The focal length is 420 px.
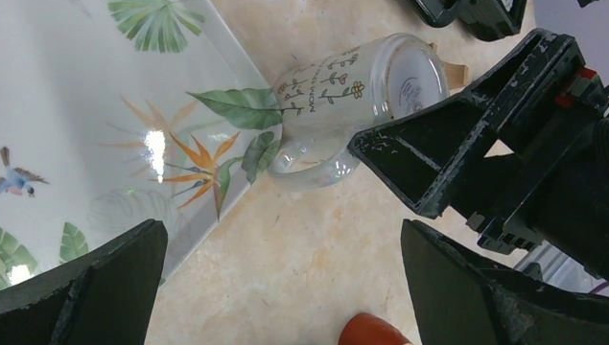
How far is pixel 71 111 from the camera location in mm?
249

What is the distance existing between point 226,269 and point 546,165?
229 mm

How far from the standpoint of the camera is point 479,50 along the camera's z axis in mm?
575

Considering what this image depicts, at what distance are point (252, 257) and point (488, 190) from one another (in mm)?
190

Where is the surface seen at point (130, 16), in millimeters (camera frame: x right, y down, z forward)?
(-118, -106, 274)

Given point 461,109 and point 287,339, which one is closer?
point 461,109

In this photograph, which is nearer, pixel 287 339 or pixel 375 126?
pixel 375 126

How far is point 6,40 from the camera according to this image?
0.746ft

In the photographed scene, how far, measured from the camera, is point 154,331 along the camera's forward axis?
0.286m

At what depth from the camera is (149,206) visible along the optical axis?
280 millimetres

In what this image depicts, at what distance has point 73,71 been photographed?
0.250 metres

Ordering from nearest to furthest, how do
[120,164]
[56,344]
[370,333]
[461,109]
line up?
[56,344]
[461,109]
[120,164]
[370,333]

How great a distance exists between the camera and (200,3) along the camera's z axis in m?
0.300

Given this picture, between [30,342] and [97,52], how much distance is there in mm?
237

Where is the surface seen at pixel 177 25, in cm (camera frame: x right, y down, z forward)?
(-9.2, -10.7, 29.6)

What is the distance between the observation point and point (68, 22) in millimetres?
249

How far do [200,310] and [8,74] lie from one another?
20.2cm

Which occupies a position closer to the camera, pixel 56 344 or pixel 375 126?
pixel 56 344

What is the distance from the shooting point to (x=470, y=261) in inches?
4.11

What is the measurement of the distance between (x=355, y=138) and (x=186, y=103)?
127 mm

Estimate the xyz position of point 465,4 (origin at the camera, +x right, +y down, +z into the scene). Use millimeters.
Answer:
(180, -189, 475)

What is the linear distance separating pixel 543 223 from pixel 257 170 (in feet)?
0.641

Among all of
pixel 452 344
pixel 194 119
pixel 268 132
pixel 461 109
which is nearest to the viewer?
pixel 452 344
